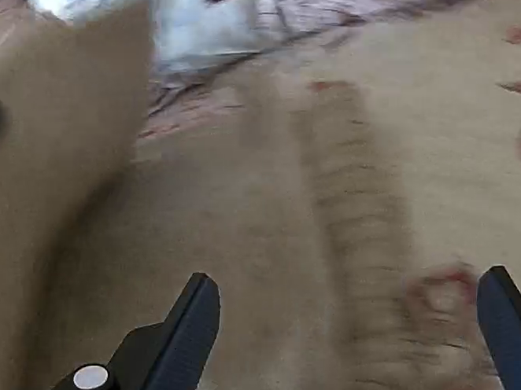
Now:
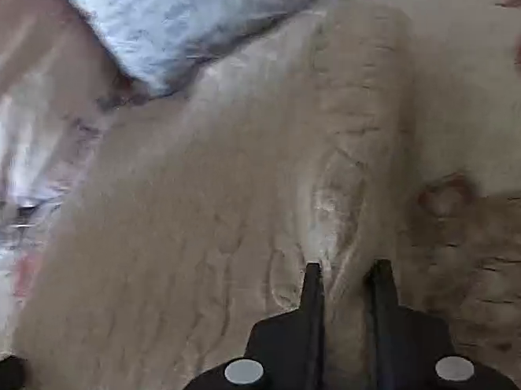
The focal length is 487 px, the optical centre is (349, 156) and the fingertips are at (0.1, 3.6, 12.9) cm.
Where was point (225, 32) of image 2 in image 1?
[190, 63]
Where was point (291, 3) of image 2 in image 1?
[266, 43]
